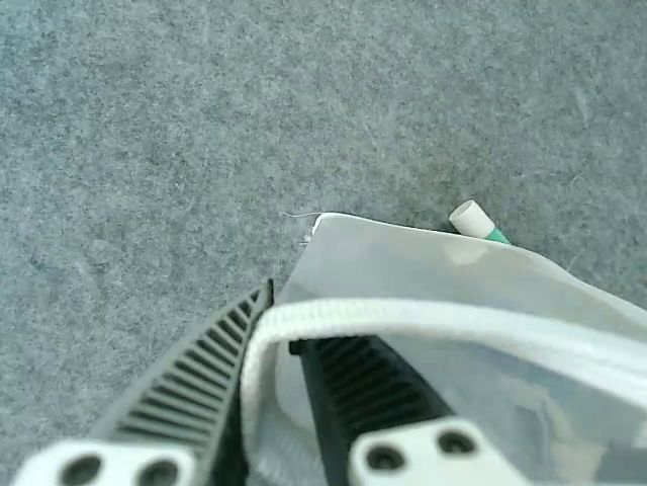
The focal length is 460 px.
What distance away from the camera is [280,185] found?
0.263 m

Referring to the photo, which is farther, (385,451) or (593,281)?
(593,281)

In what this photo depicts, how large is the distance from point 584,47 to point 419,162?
0.134 meters

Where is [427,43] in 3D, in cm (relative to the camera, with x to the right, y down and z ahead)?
(6.3, -12.2, 27.5)

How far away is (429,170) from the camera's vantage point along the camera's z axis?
275 mm

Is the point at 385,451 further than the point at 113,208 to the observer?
No

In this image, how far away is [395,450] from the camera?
0.073 m

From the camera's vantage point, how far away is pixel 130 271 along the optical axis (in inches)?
9.81

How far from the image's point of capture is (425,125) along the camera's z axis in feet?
0.899

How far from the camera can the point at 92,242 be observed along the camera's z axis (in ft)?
0.810

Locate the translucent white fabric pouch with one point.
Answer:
(435, 267)

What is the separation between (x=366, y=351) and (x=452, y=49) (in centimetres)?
24.0

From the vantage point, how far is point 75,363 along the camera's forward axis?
0.793 feet

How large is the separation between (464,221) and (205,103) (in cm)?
16.6

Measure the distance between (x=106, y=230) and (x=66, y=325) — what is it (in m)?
0.054

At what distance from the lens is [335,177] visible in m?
0.267

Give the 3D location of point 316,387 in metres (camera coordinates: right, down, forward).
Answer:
(-0.001, 0.029, 0.095)
